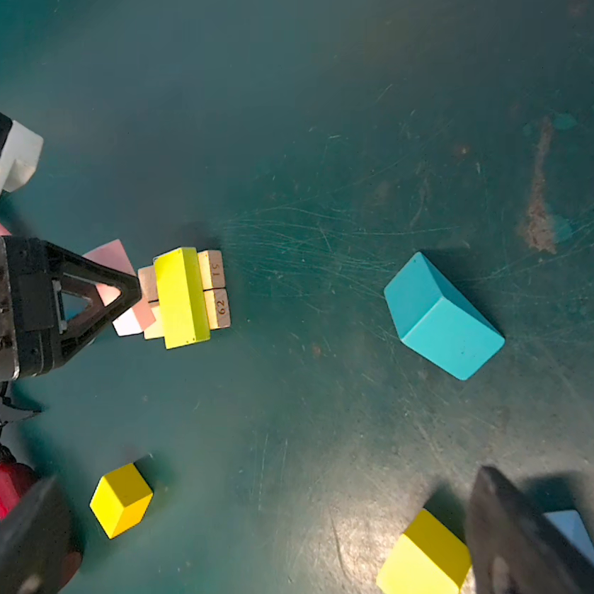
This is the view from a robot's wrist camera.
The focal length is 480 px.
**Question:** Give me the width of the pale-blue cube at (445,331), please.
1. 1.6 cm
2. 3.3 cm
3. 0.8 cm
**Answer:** 2

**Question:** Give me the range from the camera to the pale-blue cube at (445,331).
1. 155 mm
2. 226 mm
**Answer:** 2

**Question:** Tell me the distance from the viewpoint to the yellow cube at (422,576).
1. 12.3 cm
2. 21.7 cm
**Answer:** 2

